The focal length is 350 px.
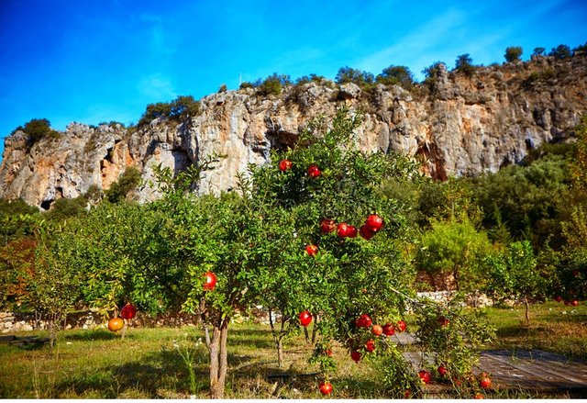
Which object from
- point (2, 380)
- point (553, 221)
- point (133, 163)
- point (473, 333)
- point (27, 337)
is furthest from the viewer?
point (133, 163)

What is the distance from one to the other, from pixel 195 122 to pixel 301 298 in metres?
58.4

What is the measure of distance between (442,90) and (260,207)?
64935 mm

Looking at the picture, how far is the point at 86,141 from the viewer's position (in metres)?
69.4

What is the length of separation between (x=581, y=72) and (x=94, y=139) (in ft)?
287

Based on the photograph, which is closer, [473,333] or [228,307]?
[228,307]

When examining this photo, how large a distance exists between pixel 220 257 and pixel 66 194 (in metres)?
72.3

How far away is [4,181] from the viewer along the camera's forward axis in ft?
220

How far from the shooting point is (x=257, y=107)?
194 feet

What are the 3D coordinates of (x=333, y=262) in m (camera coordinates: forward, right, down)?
(4.77, 0.54, 0.82)

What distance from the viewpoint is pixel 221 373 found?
5160 millimetres

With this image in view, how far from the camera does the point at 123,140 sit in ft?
229

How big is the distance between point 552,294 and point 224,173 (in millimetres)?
48247

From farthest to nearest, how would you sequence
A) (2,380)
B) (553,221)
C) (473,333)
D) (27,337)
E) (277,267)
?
(553,221)
(27,337)
(2,380)
(473,333)
(277,267)

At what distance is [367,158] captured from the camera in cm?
594

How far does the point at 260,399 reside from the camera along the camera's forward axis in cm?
484

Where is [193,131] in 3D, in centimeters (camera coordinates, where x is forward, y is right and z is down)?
(5850, -1671, -1160)

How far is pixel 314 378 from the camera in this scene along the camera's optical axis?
7.66 metres

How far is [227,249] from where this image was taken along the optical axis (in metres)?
4.39

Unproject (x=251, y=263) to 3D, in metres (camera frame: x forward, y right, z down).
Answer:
(4.61, -0.55, 0.81)

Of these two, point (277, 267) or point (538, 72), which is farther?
point (538, 72)

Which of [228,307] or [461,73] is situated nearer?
[228,307]

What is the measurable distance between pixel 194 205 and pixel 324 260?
1917 millimetres
